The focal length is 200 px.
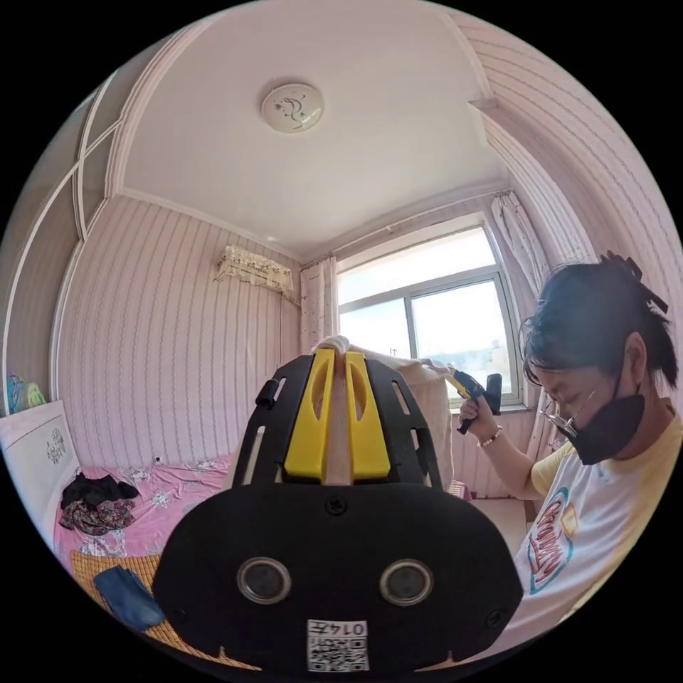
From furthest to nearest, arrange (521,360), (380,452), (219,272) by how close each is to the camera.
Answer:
(219,272), (521,360), (380,452)

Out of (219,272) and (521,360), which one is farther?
(219,272)

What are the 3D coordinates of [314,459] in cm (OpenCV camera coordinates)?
(-1.0, 3.8, 6.3)

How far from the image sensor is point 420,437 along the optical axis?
72 mm

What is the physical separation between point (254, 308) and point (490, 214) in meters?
2.972

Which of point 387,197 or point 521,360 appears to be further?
point 387,197

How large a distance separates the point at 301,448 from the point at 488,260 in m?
2.650

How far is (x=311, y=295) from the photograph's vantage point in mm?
2758

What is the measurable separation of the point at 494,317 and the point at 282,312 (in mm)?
2536

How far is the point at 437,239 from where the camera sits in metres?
2.170

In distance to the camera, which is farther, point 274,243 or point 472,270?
point 274,243

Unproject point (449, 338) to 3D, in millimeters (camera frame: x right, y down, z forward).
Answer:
(1171, -119, 2045)

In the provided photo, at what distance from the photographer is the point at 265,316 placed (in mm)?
2311

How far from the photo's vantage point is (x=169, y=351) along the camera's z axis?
4.624 feet

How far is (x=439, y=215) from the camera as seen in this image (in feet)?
6.443

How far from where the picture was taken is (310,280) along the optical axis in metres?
2.798

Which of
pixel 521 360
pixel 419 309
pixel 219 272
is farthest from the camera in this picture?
pixel 419 309

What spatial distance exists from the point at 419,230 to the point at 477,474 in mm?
2706

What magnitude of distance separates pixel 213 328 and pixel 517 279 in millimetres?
3105

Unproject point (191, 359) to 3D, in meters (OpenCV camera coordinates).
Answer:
(-1.438, 0.100, 1.566)

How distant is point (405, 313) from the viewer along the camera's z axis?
2.367 meters

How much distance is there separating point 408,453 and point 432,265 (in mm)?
2661

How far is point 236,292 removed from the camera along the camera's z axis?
2026 mm
